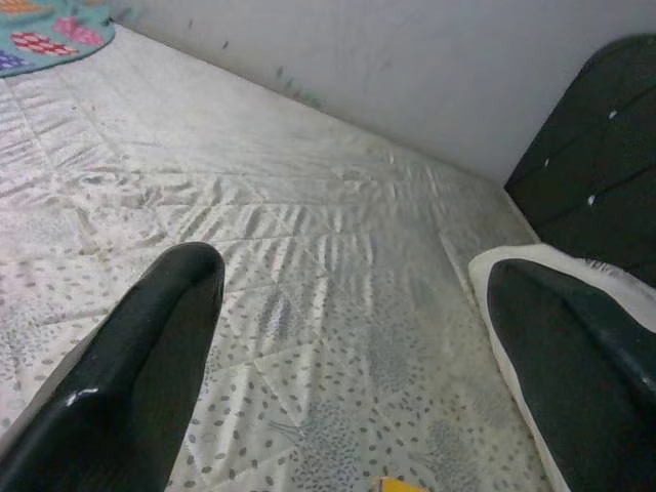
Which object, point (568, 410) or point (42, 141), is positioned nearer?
point (568, 410)

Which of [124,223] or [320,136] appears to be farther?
[320,136]

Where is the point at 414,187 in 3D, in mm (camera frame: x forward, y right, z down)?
(1076, 209, -148)

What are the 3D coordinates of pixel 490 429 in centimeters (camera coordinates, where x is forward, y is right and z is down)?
(49.6, 18.7, 22.2)

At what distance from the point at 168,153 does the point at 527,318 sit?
0.740 metres

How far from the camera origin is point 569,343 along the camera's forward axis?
72 millimetres

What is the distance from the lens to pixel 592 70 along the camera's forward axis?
1147 mm

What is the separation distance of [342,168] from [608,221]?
0.591 m

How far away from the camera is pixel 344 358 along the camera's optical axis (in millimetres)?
491

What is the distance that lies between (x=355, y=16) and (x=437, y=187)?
55.5cm

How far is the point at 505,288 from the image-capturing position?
0.319 feet

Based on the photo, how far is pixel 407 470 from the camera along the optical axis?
1.319 feet

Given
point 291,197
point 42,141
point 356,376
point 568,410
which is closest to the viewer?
point 568,410

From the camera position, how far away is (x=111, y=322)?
0.220 ft

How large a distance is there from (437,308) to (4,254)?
563 mm

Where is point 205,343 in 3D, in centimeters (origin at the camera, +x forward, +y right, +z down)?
(9.1, -2.8, 2.2)

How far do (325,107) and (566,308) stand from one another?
4.390ft

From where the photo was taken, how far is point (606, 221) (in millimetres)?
901

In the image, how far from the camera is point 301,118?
1.188m

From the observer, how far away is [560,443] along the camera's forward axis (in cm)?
7.5

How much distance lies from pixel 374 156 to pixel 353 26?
0.407m

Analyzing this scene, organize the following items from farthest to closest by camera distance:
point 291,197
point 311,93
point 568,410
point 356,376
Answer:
point 311,93 → point 291,197 → point 356,376 → point 568,410

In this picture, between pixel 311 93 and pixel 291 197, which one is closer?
pixel 291 197
